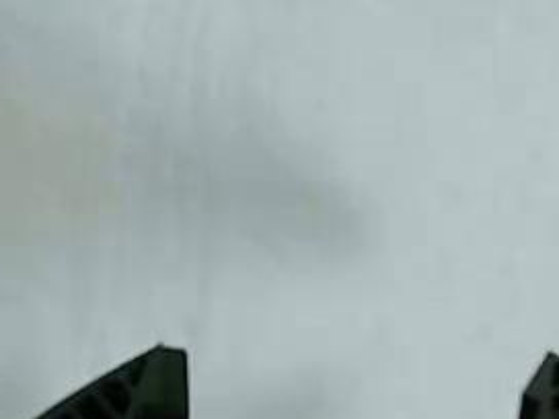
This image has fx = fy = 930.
Let me check the distance from the point at (x=342, y=220) to the point at (x=496, y=255). Report lengths in mm. Digits only.
27

What depth would a depth sensor at the camera report for the point at (x=342, y=220) in mm? Digits only.
158

How far is the point at (x=333, y=255) from the point at (x=490, y=105) in mm? Digits only.
36

What's the depth of the point at (x=490, y=105) in this frame in mm? Digits only.
158

